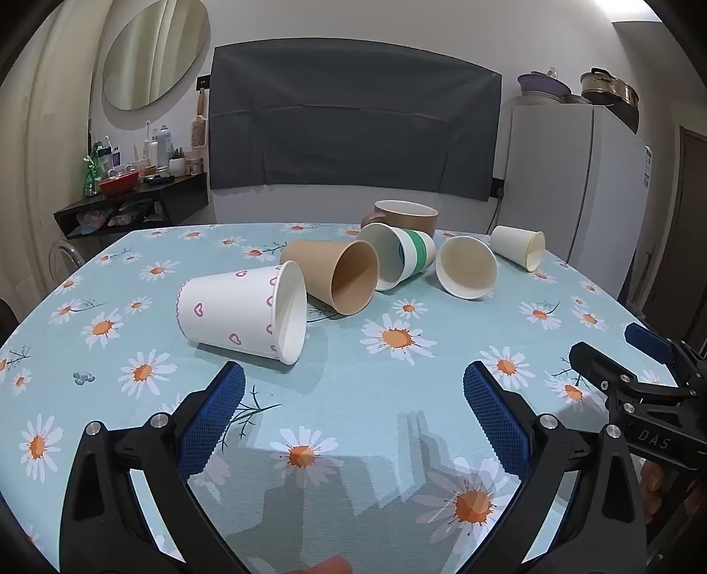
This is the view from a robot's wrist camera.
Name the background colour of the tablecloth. Light blue
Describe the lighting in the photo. Indoor light with soft shadows
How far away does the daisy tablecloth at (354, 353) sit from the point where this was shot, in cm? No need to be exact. Approximately 21 cm.
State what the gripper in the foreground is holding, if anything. The gripper is open and isn't holding anything.
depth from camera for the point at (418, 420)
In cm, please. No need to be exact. Approximately 16 cm.
